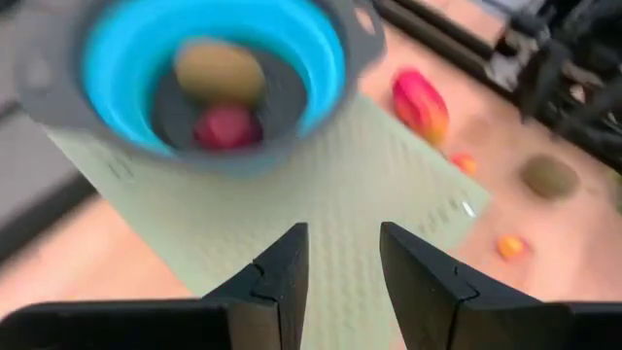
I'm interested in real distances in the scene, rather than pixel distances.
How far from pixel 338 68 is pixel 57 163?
39.1 centimetres

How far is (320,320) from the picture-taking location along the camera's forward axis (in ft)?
0.727

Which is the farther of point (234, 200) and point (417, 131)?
point (417, 131)

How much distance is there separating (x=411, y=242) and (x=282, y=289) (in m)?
0.043

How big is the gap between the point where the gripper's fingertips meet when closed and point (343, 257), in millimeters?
140

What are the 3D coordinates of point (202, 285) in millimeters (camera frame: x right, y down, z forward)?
(-79, 76, 223)

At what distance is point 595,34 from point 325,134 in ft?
0.998

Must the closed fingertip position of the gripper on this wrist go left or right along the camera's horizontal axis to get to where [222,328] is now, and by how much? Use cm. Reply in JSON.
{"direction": "left", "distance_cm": 2.1}

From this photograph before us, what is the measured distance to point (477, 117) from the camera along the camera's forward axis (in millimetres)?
515

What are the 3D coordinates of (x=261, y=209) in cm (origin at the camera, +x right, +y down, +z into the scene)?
(-4.1, 2.5, 25.1)

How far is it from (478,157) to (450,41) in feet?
0.730

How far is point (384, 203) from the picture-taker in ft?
0.869

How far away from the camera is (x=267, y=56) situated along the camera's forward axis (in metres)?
0.298

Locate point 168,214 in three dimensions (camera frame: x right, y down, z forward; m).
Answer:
(-0.111, 0.028, 0.242)

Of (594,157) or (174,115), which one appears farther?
(594,157)

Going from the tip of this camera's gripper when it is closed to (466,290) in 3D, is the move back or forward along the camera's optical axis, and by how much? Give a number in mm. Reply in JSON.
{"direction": "back", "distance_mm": 48}

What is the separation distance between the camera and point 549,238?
437mm

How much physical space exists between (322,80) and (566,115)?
1.529ft

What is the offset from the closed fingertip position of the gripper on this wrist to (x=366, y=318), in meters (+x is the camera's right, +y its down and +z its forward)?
(0.028, 0.082, 0.116)

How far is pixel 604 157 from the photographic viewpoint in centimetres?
49.2

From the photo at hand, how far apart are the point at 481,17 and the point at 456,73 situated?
0.177 meters

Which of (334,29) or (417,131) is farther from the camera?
(417,131)

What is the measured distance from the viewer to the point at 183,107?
0.890ft

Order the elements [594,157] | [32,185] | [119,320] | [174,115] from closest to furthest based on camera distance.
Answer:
[119,320], [174,115], [32,185], [594,157]

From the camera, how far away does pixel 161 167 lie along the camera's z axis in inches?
10.09

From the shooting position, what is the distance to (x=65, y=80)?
0.189 m

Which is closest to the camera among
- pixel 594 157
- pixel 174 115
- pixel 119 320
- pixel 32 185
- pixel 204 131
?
pixel 119 320
